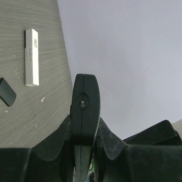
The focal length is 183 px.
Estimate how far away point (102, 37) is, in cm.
77.3
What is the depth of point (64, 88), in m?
0.735
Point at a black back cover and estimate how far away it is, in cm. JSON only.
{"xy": [5, 92], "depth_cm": 39.5}
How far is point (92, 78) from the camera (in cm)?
9.3
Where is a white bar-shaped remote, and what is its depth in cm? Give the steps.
Position in the image: (31, 57)
Edges: (31, 28), (32, 86)
Span in the image = √((32 - 31)² + (86 - 28)²) = 58 px
Real span ≈ 15.7 cm
Distance from the camera = focal length · real span / span in the image = 183 · 15.7 / 58 = 49.5 cm
